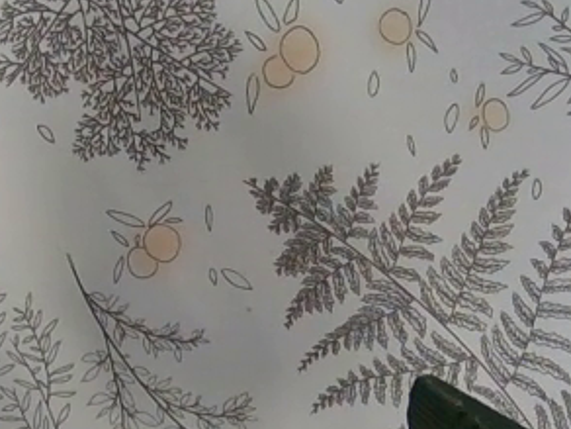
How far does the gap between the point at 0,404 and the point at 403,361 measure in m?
0.11

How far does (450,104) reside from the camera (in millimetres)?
203

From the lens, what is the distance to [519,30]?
20.2 centimetres

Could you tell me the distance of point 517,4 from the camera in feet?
0.66

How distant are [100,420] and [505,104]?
135 millimetres

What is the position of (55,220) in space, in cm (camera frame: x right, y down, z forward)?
(-6.0, 0.1, 19.7)

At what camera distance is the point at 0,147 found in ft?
0.64

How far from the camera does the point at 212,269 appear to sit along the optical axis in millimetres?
203

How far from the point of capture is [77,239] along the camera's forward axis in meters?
0.20

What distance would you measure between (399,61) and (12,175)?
0.336 feet

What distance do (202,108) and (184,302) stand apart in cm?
5.1

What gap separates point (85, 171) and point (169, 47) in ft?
0.12

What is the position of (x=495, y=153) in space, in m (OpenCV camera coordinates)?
(0.053, -0.015, 0.206)

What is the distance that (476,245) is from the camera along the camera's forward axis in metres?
0.21

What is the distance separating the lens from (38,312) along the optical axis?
20.0 centimetres

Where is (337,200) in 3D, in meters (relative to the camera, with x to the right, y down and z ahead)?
(0.013, -0.003, 0.204)

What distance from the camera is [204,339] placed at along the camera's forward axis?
0.673 feet

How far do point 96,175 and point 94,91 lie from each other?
0.83 inches
